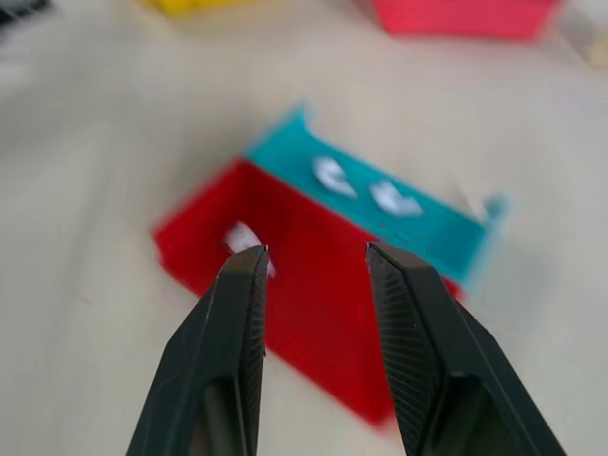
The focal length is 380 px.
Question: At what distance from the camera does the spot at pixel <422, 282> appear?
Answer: 7.1 cm

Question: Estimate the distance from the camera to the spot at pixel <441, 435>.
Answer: 6.2 cm

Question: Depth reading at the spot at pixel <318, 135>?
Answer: 30.7 cm

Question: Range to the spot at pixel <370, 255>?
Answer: 9.7 cm

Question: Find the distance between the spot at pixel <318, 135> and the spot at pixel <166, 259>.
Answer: 16.2 cm

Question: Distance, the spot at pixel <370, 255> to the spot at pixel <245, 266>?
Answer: 3.5 cm

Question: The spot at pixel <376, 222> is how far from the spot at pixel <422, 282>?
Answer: 17.8 cm

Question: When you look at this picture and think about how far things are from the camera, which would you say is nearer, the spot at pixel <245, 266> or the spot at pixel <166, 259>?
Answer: the spot at pixel <245, 266>

